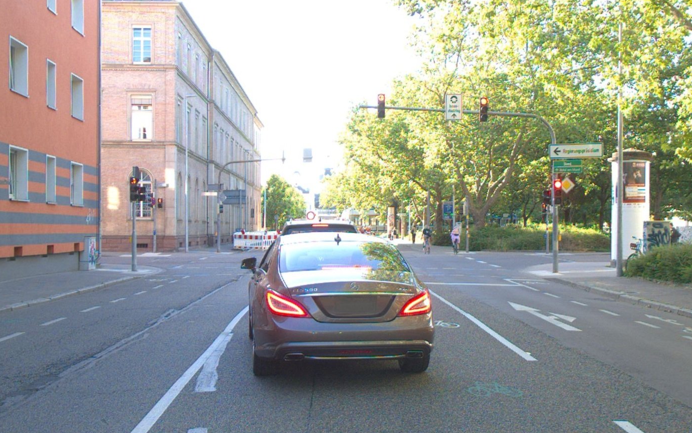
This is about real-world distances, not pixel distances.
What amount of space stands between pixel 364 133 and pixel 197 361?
212ft

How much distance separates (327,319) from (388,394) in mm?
874

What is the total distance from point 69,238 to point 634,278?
683 inches

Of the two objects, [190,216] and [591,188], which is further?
[591,188]

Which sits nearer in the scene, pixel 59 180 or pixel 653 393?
pixel 653 393

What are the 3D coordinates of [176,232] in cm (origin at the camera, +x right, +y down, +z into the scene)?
(-971, 87, 4614)

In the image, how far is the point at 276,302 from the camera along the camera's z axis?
25.1 ft

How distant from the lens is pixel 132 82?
151 ft

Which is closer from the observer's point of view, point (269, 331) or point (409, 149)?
point (269, 331)

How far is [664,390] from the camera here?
7.74m

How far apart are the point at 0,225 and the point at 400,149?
4904 centimetres

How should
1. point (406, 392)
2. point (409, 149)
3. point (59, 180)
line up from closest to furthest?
point (406, 392) < point (59, 180) < point (409, 149)

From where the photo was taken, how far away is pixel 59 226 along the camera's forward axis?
24854mm

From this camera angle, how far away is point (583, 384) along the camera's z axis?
800cm

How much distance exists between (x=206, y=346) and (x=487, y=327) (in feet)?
14.6

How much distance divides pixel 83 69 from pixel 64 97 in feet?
7.46

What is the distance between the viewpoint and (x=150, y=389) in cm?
768

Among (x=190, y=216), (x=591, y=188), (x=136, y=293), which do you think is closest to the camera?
(x=136, y=293)

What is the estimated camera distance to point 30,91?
2248 centimetres

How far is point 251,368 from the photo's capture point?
879cm

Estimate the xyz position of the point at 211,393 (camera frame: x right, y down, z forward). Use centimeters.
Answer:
(-125, 157, 749)

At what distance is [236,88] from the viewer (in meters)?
72.3

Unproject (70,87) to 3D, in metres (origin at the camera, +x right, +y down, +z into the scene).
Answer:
(-8.87, -3.96, 25.96)
